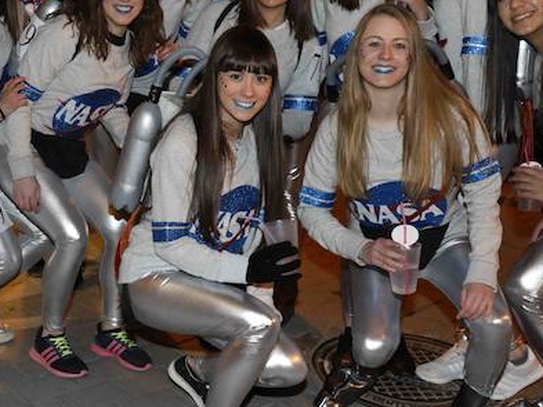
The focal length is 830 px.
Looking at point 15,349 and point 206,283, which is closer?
point 206,283

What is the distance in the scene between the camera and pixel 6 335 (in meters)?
4.38

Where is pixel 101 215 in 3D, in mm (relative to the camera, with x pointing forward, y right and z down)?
(4227, -874, 65)

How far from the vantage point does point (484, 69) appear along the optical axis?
154 inches

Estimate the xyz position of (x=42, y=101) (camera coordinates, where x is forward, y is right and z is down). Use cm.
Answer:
(414, -117, -52)

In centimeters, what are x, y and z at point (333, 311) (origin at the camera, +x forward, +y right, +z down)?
(506, 36, 64)

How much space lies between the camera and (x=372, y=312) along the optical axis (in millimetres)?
3803

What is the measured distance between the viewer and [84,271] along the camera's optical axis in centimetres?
563

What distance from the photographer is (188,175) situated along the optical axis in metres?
3.31

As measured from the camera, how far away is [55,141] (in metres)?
4.17

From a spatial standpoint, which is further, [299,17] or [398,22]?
[299,17]

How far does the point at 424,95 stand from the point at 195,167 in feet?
3.16

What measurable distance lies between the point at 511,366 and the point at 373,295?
2.58 feet

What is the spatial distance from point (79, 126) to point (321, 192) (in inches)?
53.8

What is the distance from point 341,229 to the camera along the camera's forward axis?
11.9 feet

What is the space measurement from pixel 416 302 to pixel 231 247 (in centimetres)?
197

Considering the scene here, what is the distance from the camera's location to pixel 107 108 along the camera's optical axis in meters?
4.30

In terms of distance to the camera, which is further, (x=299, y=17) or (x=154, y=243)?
(x=299, y=17)

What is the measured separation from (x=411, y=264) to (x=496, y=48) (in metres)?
1.14

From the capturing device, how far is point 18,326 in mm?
4631

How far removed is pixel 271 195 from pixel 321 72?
918 millimetres
